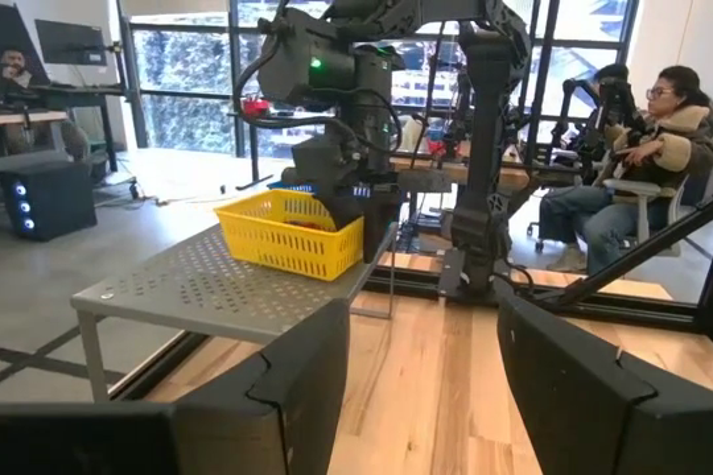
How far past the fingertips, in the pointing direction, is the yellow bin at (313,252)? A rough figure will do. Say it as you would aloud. Twenty-nine centimetres
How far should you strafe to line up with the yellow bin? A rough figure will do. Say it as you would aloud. Nine centimetres to the left
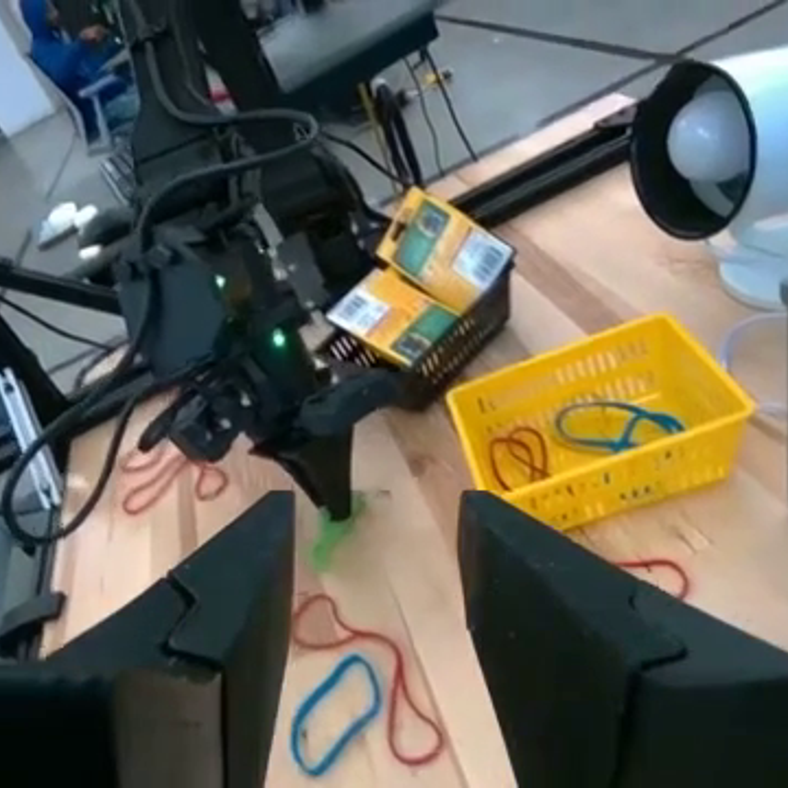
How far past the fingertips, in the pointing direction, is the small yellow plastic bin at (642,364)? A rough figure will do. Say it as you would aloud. Thirty-six centimetres
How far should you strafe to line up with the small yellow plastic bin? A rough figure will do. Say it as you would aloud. Twenty-one centimetres to the right
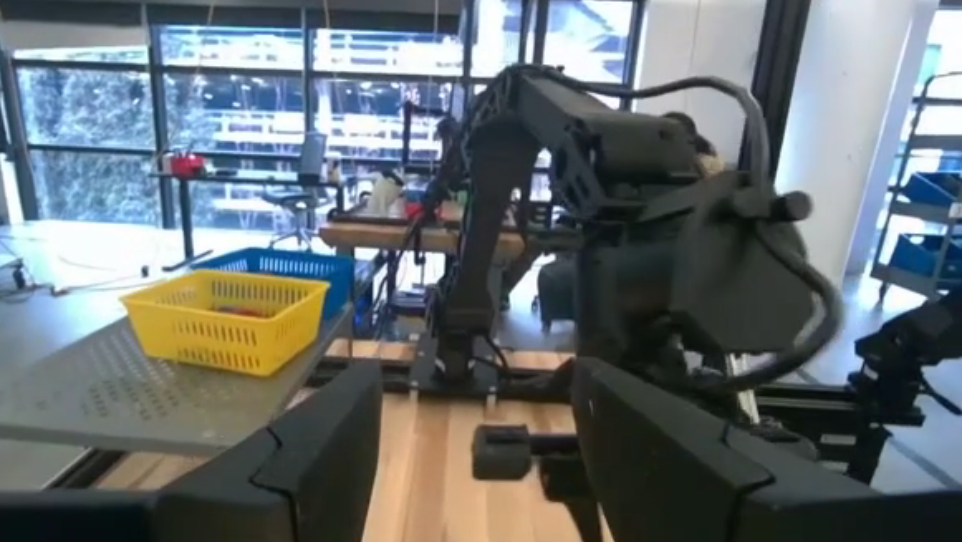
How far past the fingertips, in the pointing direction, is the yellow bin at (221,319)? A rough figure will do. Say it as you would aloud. Thirty-one centimetres
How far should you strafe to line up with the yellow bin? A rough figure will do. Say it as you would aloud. Nineteen centimetres to the left
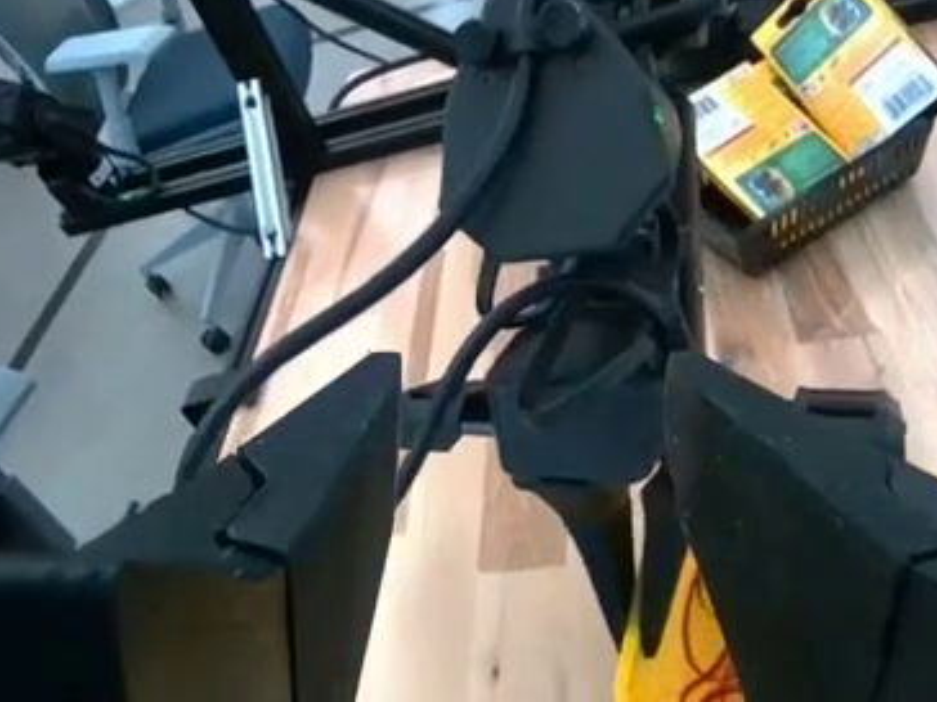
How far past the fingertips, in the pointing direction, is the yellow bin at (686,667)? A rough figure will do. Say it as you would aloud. Fourteen centimetres
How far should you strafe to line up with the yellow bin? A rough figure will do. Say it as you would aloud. Eight centimetres to the right
